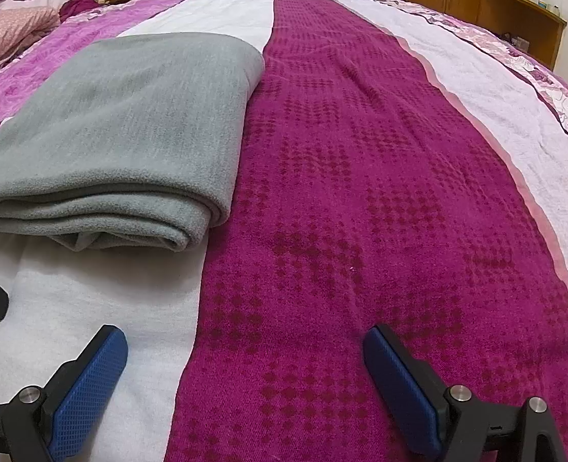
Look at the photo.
nearer the camera, the grey pants at (x=123, y=135) or the spot at pixel (x=339, y=436): spot at pixel (x=339, y=436)
the spot at pixel (x=298, y=204) distance from viewpoint (millimeters): 139
which farther the spot at pixel (x=375, y=411) or the spot at pixel (x=270, y=216): spot at pixel (x=270, y=216)
depth to the spot at pixel (x=144, y=287) (millimeters): 109
the spot at pixel (x=406, y=250) range from camera (millimeters): 127
viewer distance to the spot at pixel (x=301, y=237) (millimeters): 127
Euclidean distance the spot at pixel (x=301, y=237) to the grey pants at (x=123, y=135) (millimeters): 90
